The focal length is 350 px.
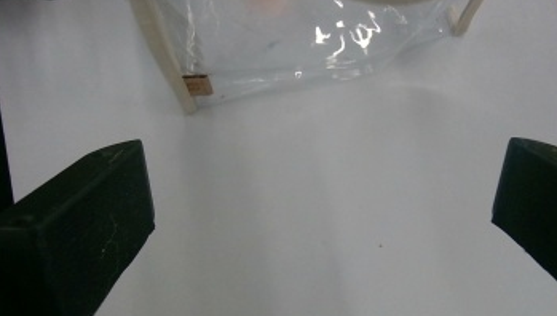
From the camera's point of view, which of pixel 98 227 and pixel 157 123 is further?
pixel 157 123

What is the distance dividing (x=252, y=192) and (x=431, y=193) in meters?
0.15

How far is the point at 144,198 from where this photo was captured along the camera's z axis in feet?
0.28

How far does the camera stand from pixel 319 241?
281 millimetres

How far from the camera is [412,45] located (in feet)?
0.95

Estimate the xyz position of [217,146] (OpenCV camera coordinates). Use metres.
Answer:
(-0.051, -0.010, 0.297)

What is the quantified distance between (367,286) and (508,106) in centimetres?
19.0

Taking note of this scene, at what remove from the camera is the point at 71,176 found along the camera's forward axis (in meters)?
0.07

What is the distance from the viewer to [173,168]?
29.9 cm

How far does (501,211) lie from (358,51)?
0.771ft

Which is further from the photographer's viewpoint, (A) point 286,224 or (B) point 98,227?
(A) point 286,224

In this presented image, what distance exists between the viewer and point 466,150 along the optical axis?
0.28m

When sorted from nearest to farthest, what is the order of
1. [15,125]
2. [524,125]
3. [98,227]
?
1. [98,227]
2. [524,125]
3. [15,125]

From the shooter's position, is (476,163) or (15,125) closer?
(476,163)

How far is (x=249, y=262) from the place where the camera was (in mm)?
284

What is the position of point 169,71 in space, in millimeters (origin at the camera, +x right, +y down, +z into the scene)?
(-71, -57, 231)

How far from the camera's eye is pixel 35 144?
0.31 m

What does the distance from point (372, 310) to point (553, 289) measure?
144 mm

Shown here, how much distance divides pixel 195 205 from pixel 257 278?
79mm

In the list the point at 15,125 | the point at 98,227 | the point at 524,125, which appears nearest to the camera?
the point at 98,227

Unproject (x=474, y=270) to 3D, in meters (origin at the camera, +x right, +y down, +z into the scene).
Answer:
(0.157, 0.090, 0.268)

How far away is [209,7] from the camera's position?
1.023 feet

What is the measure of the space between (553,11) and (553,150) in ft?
0.97
